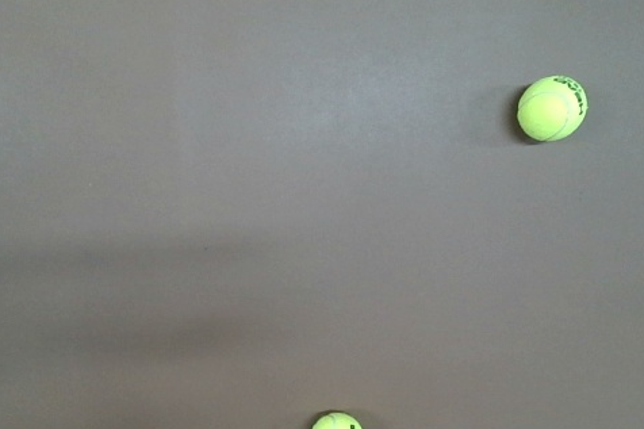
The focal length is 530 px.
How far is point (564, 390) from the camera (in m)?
0.675
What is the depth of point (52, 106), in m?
0.593
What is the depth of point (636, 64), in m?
0.579
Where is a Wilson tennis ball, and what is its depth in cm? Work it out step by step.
Position in the image: (552, 106)
Edge pixels: (538, 80), (566, 136)
Size in pixels = √((566 - 538)² + (136 - 80)²) = 63 px
True size ≈ 6.6 cm
Depth = focal length × true size / size in pixels = 530 × 6.6 / 63 = 55.5 cm
